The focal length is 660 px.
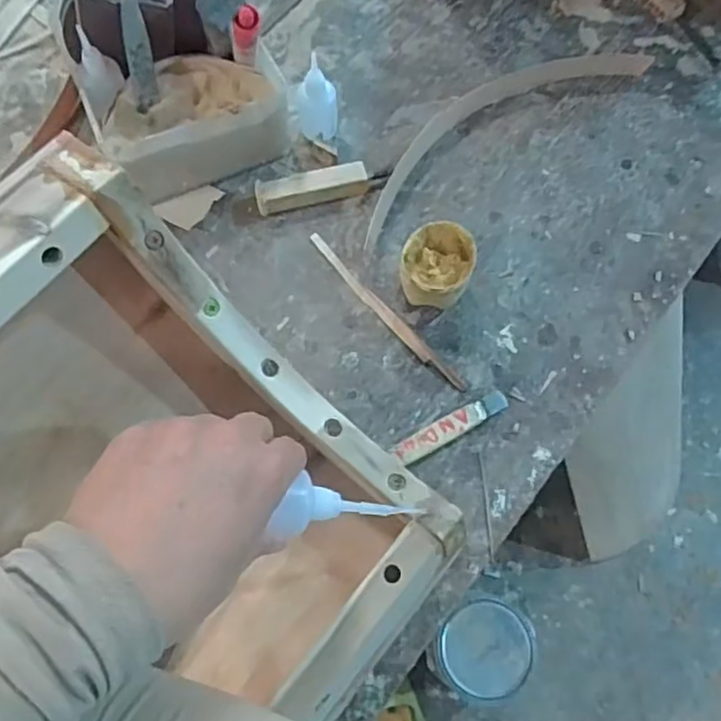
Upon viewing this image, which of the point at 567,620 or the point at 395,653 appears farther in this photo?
the point at 567,620

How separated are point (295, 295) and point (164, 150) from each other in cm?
15.3

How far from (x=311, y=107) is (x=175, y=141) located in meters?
0.124

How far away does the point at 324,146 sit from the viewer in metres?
0.578

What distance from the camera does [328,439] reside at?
14.70 inches

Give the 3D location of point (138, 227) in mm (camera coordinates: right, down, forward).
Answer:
(-106, -63, 313)

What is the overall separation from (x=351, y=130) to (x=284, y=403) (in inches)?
13.13

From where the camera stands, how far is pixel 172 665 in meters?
0.374

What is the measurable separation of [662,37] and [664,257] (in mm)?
256

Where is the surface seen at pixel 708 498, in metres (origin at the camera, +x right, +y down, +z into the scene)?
(0.702, 0.279, 1.326)

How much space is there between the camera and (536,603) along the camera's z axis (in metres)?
1.251

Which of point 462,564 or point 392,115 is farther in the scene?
point 392,115

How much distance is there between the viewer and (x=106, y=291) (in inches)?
14.02

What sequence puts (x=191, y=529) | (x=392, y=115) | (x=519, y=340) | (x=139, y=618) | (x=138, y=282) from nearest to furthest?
(x=139, y=618) → (x=191, y=529) → (x=138, y=282) → (x=519, y=340) → (x=392, y=115)

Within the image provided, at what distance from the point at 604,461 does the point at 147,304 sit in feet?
2.613

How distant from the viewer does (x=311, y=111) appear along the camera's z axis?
0.569 m

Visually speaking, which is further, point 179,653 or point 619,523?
point 619,523

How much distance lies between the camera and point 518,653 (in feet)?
3.422

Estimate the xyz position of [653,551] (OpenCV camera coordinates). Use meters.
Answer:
(0.574, 0.374, 1.285)

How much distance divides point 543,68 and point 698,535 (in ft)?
3.423

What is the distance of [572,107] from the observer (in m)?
0.621

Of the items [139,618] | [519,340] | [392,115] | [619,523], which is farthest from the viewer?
[619,523]

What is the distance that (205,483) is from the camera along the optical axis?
240 millimetres
